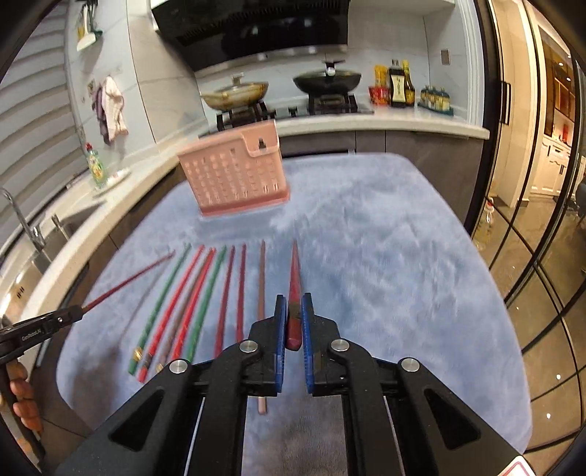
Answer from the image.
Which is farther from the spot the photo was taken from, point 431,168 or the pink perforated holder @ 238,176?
point 431,168
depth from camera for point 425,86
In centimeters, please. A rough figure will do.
around 98 centimeters
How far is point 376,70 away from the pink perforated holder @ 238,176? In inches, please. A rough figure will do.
around 47 inches
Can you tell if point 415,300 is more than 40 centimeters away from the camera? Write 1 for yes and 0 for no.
0
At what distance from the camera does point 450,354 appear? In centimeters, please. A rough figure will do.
around 16 centimeters
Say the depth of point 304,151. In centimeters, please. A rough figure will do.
around 81 centimeters
